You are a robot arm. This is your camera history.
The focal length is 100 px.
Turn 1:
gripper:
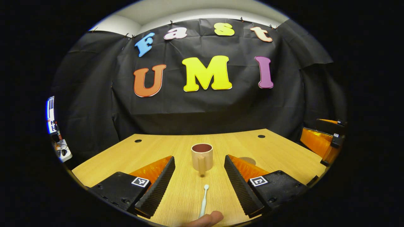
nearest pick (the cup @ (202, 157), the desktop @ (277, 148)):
the cup
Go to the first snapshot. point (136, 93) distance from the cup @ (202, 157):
28 inches
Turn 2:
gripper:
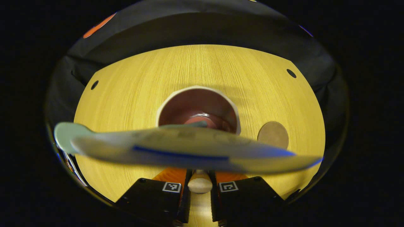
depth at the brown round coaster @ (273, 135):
7 inches
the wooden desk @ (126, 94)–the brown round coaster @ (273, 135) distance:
16 inches
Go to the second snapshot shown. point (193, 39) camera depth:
10 inches
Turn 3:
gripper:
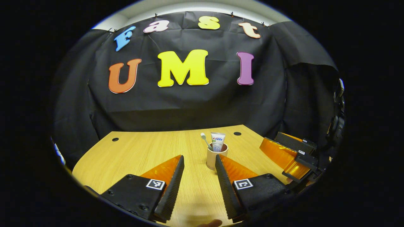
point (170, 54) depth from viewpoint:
19 inches
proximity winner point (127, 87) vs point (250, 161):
point (250, 161)
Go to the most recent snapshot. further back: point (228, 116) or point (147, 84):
point (228, 116)
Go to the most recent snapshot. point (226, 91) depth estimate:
23 inches
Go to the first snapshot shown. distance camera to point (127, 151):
15 inches
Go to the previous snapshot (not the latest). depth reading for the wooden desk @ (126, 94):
9 inches
